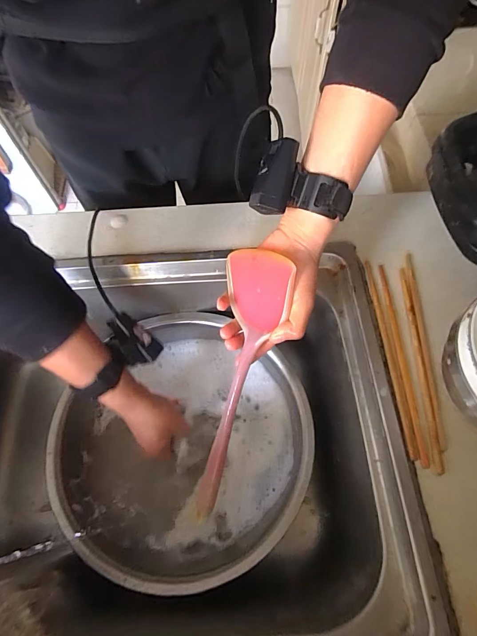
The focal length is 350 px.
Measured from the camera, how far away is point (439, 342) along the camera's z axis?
0.396m

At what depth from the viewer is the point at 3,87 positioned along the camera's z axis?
457 millimetres

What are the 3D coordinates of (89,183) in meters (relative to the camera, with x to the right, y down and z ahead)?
(-0.229, -0.207, 0.543)

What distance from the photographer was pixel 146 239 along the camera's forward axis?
470mm

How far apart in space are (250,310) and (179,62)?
0.288 m

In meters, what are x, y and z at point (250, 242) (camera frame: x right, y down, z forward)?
(0.016, -0.102, 0.475)

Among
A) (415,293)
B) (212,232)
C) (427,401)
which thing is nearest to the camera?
(427,401)

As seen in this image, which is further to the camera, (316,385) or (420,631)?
(316,385)

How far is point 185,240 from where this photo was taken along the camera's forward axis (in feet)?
1.564

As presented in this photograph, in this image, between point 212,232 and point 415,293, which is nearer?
point 415,293

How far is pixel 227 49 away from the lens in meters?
0.403

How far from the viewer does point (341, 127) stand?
32.5 centimetres

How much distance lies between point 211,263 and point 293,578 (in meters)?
0.415

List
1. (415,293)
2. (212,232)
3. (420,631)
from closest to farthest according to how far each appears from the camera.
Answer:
(420,631) < (415,293) < (212,232)

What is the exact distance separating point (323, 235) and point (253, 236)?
0.140 metres

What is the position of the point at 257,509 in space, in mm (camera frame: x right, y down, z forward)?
(26, 260, 479)

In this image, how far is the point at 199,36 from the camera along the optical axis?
38.0cm

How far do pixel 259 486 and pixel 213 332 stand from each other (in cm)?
26.2

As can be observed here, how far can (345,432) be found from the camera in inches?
16.60

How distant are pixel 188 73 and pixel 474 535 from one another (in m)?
0.563

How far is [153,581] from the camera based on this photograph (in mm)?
393

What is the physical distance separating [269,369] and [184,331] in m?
0.172

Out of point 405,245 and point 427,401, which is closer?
point 427,401
